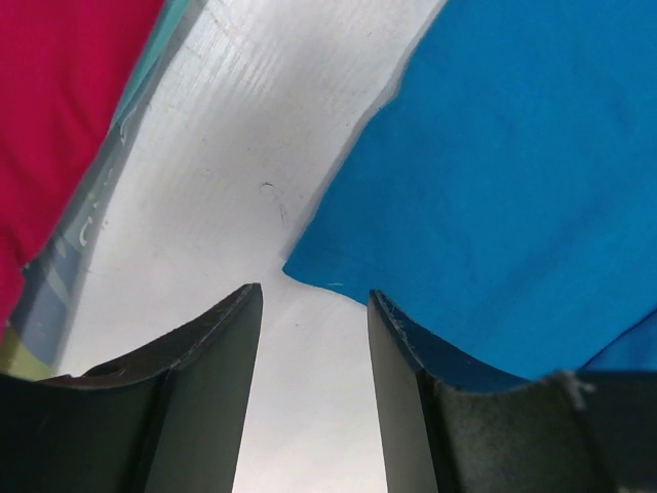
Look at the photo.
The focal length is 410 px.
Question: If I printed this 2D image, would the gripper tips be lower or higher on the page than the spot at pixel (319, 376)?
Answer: The gripper tips are higher in the 2D image.

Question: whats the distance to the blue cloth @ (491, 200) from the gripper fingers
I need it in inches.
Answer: Distance is 3.6 inches.

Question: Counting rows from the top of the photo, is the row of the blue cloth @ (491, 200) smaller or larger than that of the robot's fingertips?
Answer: The row number is smaller for the blue cloth @ (491, 200).

